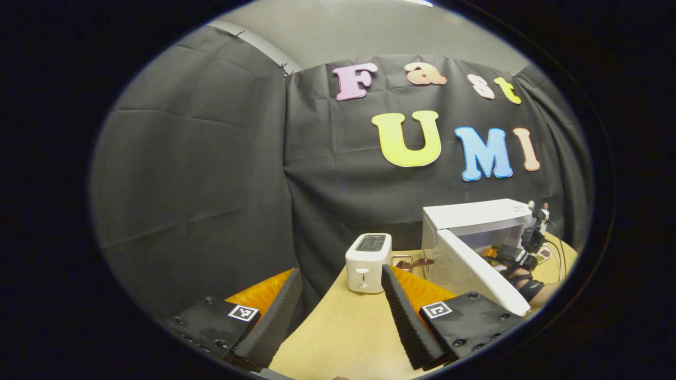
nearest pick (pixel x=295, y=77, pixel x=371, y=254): pixel x=371, y=254
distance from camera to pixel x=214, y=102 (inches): 17.9
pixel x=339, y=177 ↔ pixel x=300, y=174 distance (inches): 8.2
